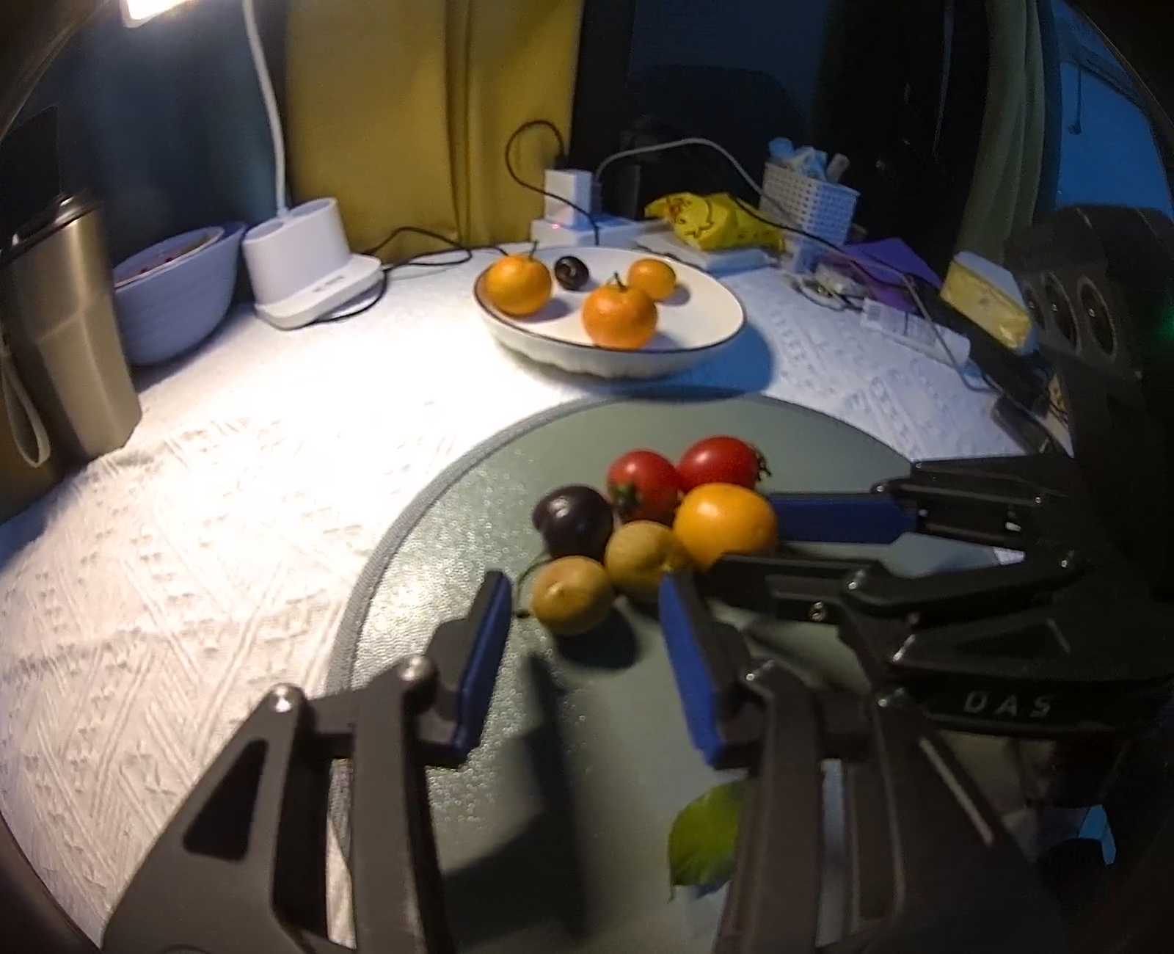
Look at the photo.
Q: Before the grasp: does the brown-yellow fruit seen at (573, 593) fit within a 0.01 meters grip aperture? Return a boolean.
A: false
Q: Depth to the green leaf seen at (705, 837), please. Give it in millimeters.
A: 88 millimeters
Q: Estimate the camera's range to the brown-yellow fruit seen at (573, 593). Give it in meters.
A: 0.125 meters
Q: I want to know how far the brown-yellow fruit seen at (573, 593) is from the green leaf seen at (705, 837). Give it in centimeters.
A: 8.1 centimeters
